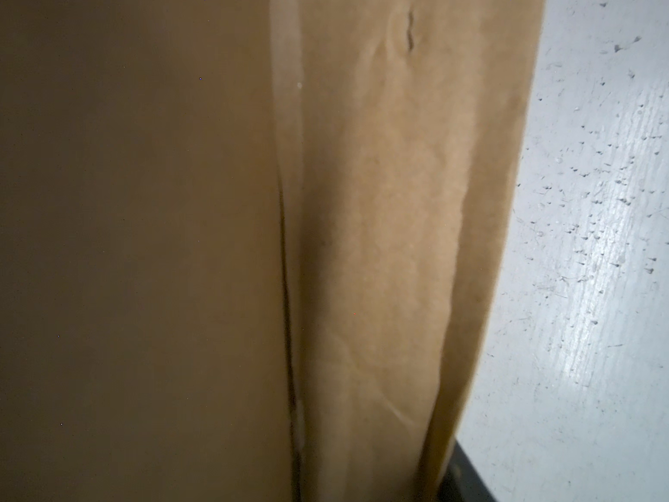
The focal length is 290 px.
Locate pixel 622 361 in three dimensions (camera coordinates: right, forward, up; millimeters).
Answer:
(188, 177, -67)

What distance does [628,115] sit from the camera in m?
0.16

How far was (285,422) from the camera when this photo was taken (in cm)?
8.1

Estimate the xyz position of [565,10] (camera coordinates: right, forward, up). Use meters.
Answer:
(0.142, 0.165, 0.138)

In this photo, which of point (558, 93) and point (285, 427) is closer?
point (285, 427)

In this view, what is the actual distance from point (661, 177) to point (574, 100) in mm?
66

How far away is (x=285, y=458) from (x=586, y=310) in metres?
0.21

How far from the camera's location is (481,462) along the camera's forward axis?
8.59 inches

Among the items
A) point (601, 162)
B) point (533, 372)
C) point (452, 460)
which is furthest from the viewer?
point (533, 372)

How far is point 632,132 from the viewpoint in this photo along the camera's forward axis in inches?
6.31

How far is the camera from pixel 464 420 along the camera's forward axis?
0.22 metres

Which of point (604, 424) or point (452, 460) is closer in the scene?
point (452, 460)

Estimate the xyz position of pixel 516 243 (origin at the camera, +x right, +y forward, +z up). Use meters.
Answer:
(0.125, 0.190, 0.005)

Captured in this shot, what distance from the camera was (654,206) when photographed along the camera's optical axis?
0.16 m

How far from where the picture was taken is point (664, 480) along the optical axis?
17.6 centimetres

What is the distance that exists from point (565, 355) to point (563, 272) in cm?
5.4

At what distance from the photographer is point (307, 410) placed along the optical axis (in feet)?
0.24

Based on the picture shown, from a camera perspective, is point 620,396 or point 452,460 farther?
point 620,396

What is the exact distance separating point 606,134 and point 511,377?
0.16 metres

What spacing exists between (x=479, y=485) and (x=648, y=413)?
0.21 meters

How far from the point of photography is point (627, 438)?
18.1 centimetres

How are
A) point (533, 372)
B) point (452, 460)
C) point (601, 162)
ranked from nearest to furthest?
point (452, 460), point (601, 162), point (533, 372)

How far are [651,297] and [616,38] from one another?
0.15 metres
